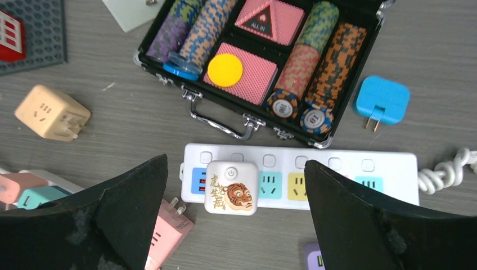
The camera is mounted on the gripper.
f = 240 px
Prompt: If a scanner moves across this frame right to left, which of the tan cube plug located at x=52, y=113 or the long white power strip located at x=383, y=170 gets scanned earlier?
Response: The long white power strip

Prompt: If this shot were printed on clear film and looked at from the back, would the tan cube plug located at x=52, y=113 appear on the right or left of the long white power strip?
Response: Right

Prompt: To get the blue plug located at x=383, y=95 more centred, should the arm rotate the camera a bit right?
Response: Yes

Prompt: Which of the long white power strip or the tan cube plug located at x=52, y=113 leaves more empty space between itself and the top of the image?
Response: The long white power strip

